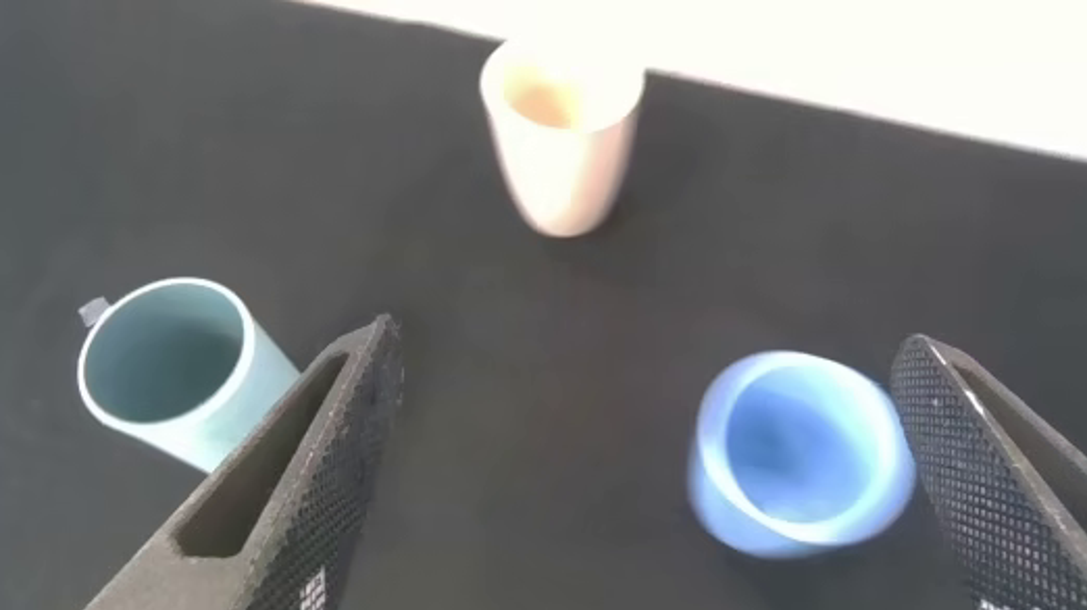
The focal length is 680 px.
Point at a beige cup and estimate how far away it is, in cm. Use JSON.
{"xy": [559, 92], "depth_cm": 38.4}
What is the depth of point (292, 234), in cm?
42.3
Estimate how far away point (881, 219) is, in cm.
44.8
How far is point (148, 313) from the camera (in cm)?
29.8
